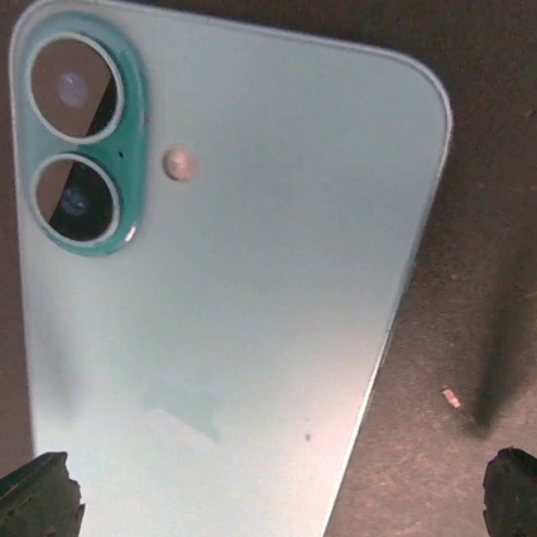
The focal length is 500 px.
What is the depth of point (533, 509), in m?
0.077
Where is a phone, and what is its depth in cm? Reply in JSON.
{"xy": [226, 180], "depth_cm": 8.9}
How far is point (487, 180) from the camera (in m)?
0.082
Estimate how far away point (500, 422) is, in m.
0.101
